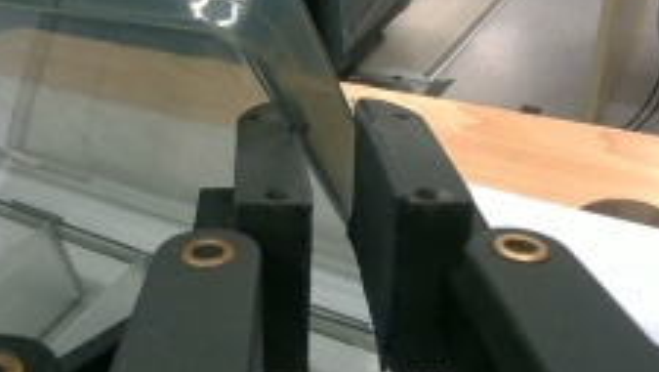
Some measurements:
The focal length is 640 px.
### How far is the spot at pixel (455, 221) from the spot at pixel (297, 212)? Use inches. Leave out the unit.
0.8

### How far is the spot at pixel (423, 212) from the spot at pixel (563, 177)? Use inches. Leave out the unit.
10.8

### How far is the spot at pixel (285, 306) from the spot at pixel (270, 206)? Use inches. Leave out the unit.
0.5

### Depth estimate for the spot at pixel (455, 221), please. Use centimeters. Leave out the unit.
8.3

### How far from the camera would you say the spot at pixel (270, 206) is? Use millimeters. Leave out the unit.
81

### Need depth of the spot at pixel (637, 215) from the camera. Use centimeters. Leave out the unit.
30.7

